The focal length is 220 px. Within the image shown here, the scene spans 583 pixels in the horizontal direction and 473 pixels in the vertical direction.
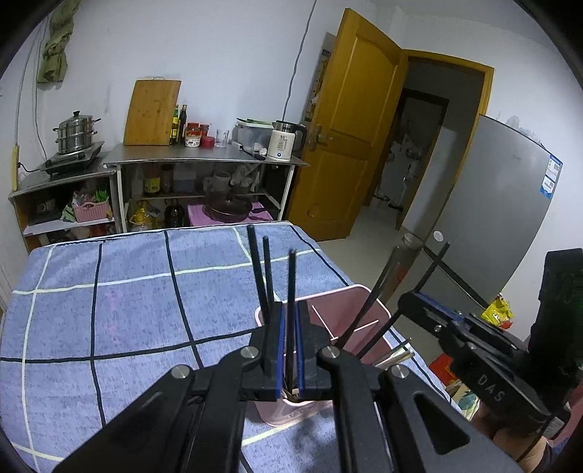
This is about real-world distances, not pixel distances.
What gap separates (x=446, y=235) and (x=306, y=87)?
1442mm

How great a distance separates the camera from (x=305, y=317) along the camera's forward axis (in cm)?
10.2

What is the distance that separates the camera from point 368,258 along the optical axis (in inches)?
78.95

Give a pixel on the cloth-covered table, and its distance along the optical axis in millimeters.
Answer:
(109, 309), 270 millimeters

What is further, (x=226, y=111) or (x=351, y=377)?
(x=226, y=111)

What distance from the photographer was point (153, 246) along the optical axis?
417 millimetres

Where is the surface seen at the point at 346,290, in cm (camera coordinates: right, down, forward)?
(6.9, 4.8, 25.6)

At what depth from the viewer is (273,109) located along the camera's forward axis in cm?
142.0

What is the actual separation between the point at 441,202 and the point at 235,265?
9.120 feet

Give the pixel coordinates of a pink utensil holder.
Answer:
(359, 301)

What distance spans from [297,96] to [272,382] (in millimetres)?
1830

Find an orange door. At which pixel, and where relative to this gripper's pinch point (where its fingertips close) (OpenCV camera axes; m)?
[349,127], offset (0.448, -0.927, 1.290)

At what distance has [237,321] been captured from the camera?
1.106ft

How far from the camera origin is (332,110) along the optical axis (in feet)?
4.15

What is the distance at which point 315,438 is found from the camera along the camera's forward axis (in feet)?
0.68

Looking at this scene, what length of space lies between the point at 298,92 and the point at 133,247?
5.314ft

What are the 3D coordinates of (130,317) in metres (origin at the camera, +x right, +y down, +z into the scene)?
(-0.246, 0.106, 0.276)

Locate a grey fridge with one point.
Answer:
(503,204)

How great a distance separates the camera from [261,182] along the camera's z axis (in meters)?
1.64

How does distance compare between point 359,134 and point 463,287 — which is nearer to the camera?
point 463,287

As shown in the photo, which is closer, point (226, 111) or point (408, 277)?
point (408, 277)
